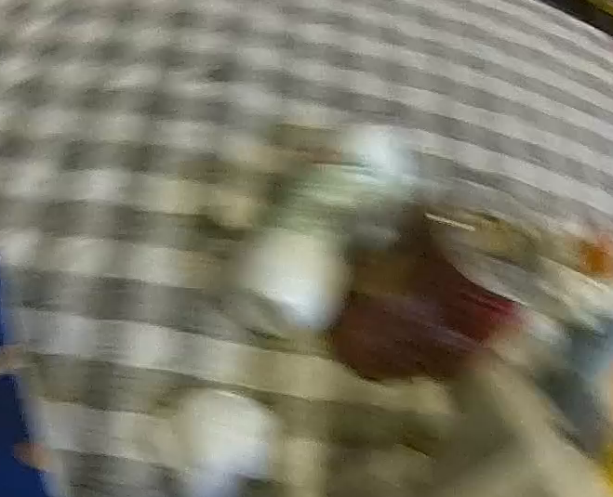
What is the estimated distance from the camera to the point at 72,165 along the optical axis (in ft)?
0.773

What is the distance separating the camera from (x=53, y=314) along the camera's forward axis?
20.1 centimetres

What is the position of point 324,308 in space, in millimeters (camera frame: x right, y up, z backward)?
(7, -23, -222)

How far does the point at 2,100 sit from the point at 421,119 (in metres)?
0.218

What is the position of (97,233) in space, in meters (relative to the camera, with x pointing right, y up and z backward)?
(-0.084, 0.008, -0.222)

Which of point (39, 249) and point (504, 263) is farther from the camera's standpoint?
point (39, 249)

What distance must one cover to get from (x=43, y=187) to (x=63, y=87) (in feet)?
0.200

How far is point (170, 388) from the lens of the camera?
201 millimetres

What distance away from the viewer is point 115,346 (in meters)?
0.201

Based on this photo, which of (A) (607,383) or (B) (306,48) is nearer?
(A) (607,383)

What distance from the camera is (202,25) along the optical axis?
0.299 metres

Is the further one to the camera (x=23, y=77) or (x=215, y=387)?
(x=23, y=77)

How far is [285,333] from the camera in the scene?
0.227 meters

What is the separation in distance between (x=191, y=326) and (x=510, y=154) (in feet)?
0.697

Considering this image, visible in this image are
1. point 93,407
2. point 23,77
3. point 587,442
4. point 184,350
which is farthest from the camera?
point 23,77

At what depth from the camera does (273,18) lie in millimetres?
319

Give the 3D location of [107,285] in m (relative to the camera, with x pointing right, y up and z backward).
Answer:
(-0.077, -0.013, -0.212)

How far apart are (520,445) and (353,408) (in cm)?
8.5

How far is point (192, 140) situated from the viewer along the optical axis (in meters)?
0.257

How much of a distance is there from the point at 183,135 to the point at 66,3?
0.123m

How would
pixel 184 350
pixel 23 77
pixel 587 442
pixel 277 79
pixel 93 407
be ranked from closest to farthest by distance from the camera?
pixel 587 442, pixel 93 407, pixel 184 350, pixel 23 77, pixel 277 79

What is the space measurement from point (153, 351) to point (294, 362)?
55mm

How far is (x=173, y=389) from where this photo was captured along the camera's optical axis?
0.659ft
